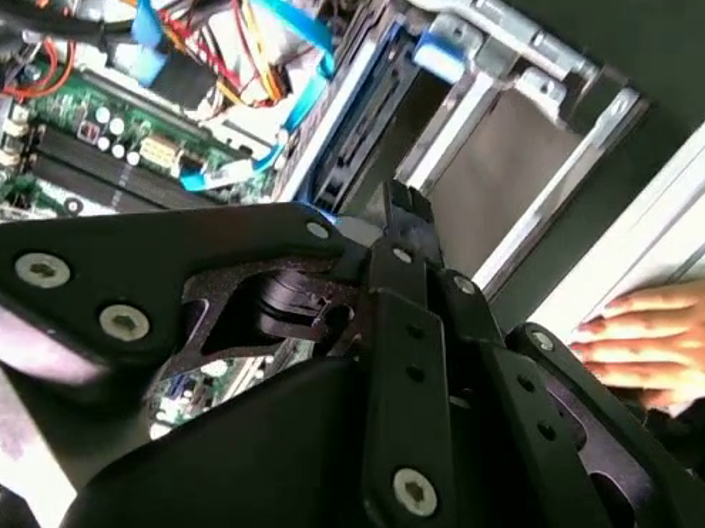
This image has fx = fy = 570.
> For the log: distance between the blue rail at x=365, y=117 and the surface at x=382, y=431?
14.9 centimetres
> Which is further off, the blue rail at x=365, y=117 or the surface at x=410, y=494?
the blue rail at x=365, y=117
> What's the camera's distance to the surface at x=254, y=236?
10.3 centimetres
